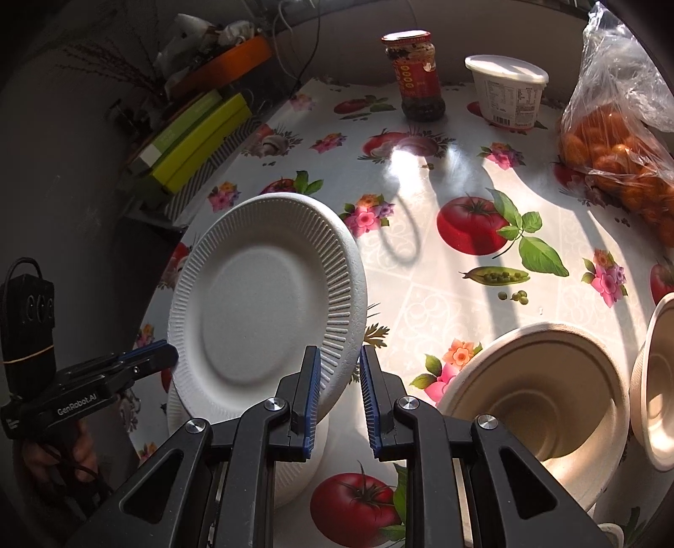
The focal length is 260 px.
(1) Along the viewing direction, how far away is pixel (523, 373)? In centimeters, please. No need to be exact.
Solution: It's about 12 cm away.
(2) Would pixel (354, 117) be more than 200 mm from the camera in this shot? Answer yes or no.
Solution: Yes.
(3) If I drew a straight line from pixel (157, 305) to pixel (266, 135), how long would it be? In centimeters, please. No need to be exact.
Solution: About 34 cm.
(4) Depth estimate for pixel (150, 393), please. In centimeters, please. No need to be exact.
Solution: Its depth is about 26 cm.
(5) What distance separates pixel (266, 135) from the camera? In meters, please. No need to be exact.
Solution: 0.39 m or so.
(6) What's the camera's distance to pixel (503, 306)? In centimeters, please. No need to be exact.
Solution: About 17 cm.
